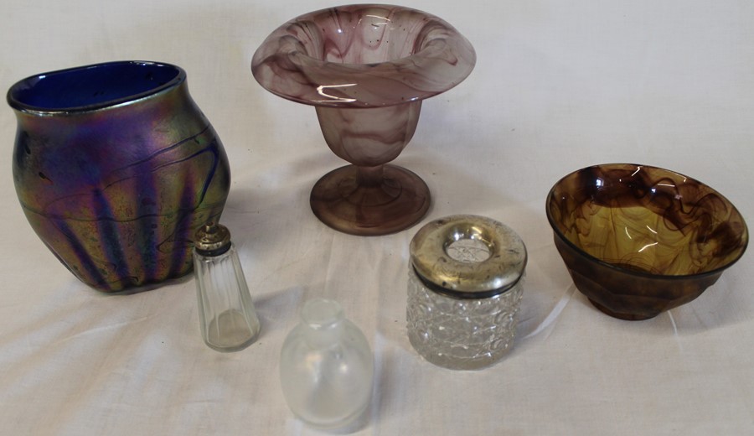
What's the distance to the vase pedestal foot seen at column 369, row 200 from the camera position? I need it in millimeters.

778 millimeters

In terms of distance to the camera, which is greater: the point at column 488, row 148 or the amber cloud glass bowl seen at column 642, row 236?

The point at column 488, row 148

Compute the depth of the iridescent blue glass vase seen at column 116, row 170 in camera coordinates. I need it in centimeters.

63.3 centimeters

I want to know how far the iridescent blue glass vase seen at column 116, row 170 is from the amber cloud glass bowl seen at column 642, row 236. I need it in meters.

0.384 meters

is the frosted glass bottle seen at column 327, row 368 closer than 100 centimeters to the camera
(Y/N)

Y

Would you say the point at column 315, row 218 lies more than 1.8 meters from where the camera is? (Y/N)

N

